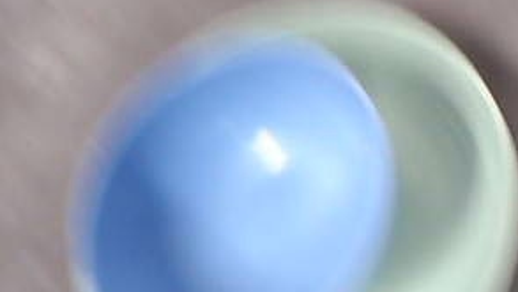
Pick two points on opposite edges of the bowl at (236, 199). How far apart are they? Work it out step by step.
Real size ≈ 13.9 cm
Edge pixels: (80, 287), (374, 110)
Size in pixels = sqrt((374 - 80)^2 + (287 - 110)^2) = 343 px
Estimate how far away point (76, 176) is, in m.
0.420
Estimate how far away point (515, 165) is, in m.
0.301
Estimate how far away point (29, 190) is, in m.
0.431
